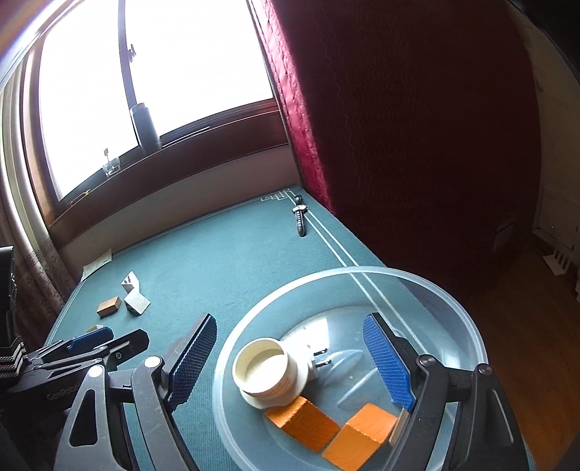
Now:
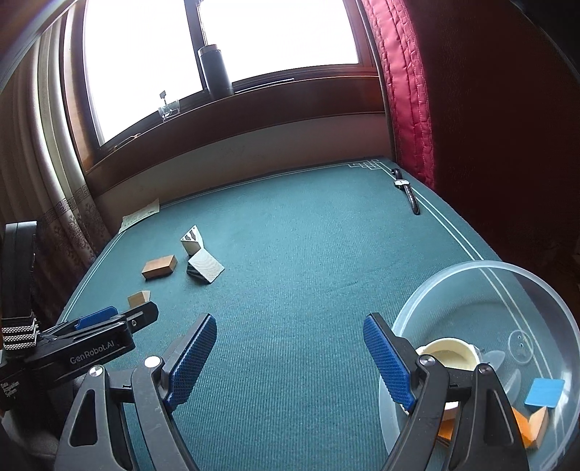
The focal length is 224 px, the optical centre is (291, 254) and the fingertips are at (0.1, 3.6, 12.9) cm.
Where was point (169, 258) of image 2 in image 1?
[115, 299]
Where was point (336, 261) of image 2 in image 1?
[222, 287]
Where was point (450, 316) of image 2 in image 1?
[306, 322]
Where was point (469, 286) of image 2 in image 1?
[331, 292]
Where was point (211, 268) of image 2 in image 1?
[140, 303]
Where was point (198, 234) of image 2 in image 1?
[134, 278]
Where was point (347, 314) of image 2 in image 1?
[221, 330]
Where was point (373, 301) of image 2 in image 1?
[242, 318]
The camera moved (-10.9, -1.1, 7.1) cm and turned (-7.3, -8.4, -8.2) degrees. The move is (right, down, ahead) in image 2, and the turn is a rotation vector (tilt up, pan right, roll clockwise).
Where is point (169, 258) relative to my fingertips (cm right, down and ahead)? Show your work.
In image 1: (115, 299)
Lens distortion: too large to triangulate
Depth by eye ≈ 31.2 cm
Right of the camera ≈ -19.0 cm
Down from the camera ≈ 0.6 cm
From the fingertips = (right, down, depth) - fingertips = (-19.0, 0.6, 31.2) - (0.1, 3.6, 12.9) = (-19.1, -3.0, 18.3) cm
Would closing now pinch that exact spot? no
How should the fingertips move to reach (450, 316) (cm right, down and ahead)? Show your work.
In image 1: (306, 322)
Lens distortion: too large to triangulate
Depth by eye ≈ 16.4 cm
Right of the camera ≈ 14.8 cm
Down from the camera ≈ 5.8 cm
From the fingertips = (right, down, depth) - fingertips = (14.8, 5.8, 16.4) - (0.1, 3.6, 12.9) = (14.7, 2.2, 3.5) cm
Would closing now pinch that exact spot? no
